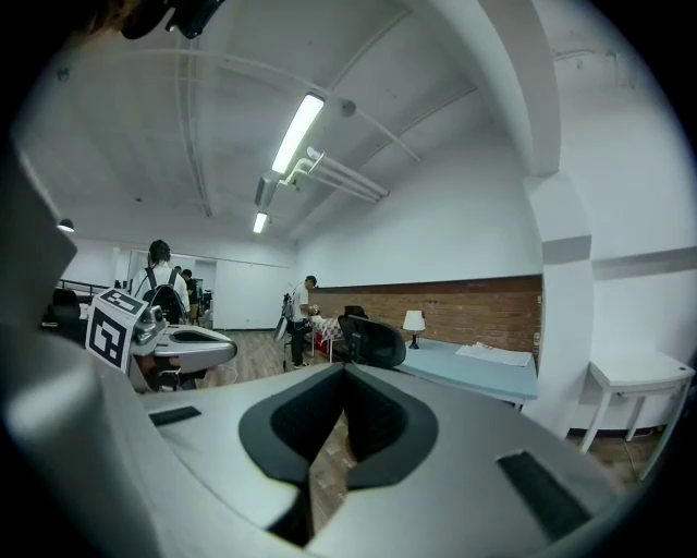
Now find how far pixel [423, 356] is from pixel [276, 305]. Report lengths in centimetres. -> ~431.8cm
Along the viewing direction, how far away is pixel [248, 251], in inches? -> That's 163.0in.
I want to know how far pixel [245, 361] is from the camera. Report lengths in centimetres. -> 225.0cm or so.
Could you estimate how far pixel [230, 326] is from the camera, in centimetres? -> Somewhere near 374.1cm.
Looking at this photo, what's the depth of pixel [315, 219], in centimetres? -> 359.9cm.
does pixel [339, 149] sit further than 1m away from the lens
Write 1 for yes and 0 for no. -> 1
